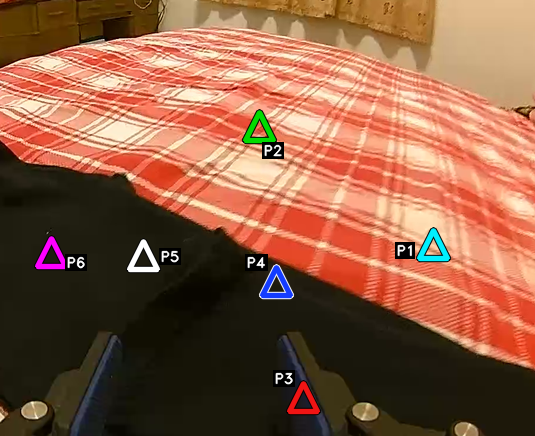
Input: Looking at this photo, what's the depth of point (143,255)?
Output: Roughly 19.7 cm from the viewpoint.
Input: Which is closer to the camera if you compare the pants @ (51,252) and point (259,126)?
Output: Going with the pants @ (51,252).
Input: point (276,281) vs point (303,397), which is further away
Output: I think point (276,281).
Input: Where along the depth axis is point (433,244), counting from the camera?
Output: 26.6 cm from the camera.
